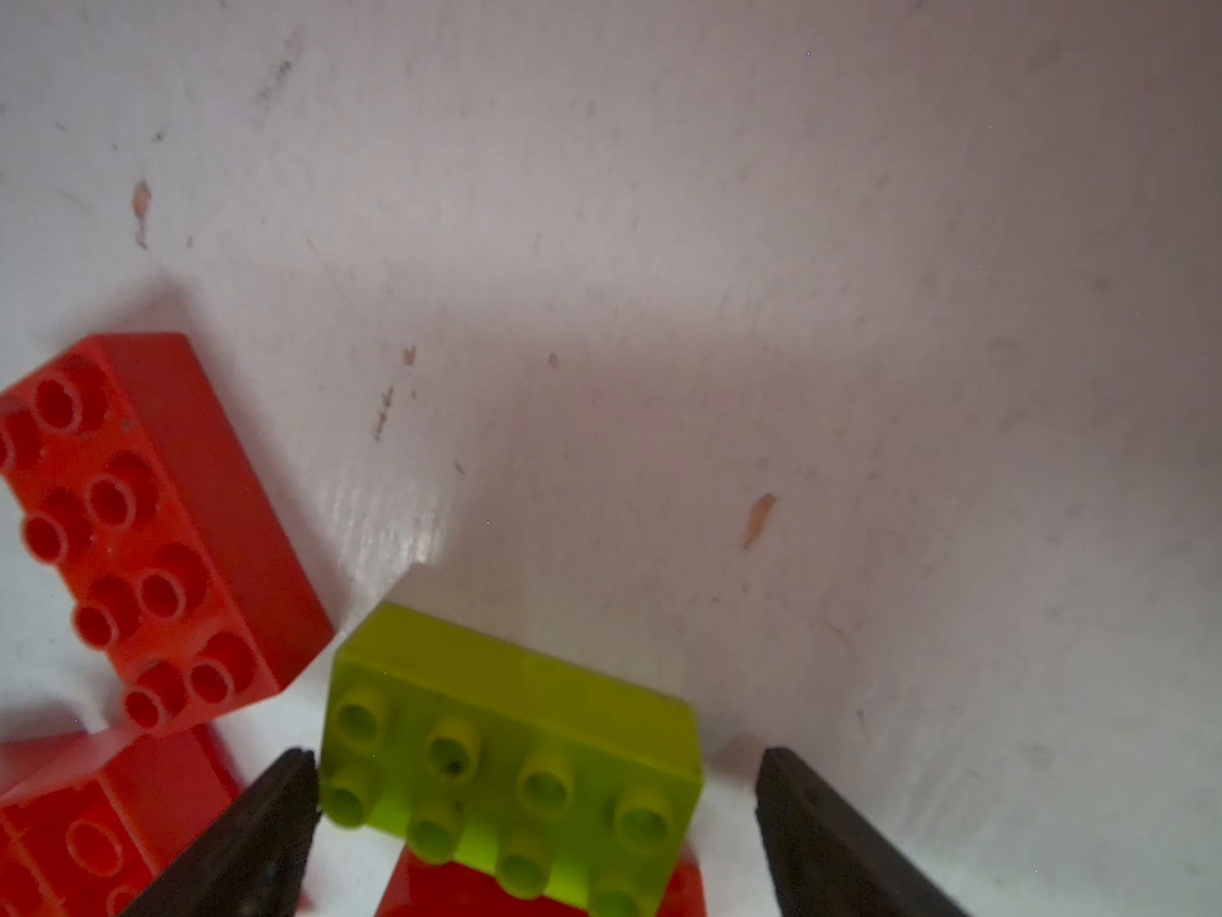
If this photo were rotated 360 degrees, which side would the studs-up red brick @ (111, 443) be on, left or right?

left

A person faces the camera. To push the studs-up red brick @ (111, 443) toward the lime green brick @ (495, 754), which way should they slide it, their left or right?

left

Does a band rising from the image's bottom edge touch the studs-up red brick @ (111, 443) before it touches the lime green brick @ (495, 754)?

no

